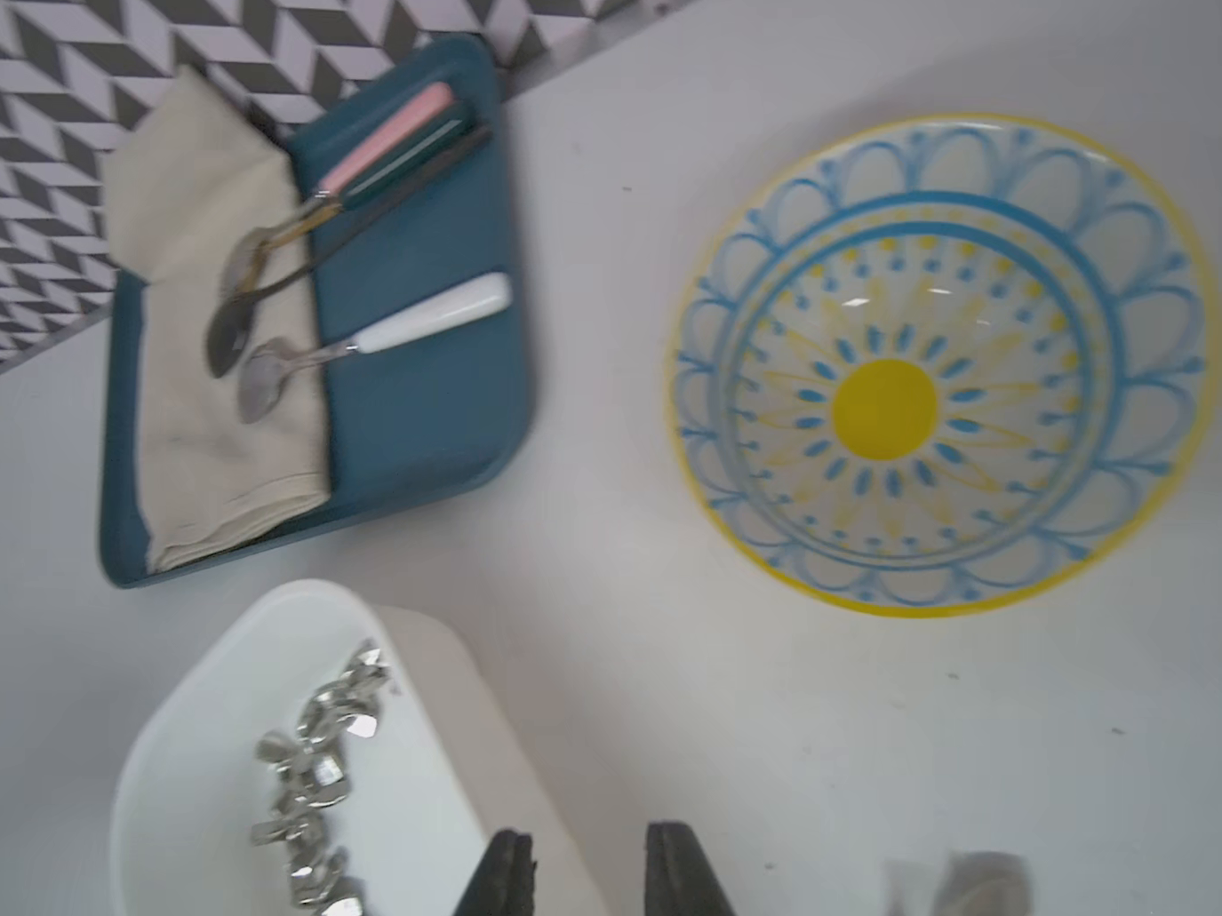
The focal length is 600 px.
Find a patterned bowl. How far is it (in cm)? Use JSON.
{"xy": [943, 370], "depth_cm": 18.2}
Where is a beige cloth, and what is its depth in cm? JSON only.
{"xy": [196, 179], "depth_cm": 33.6}
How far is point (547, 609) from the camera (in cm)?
23.4
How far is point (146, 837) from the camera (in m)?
0.24
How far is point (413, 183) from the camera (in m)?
0.29
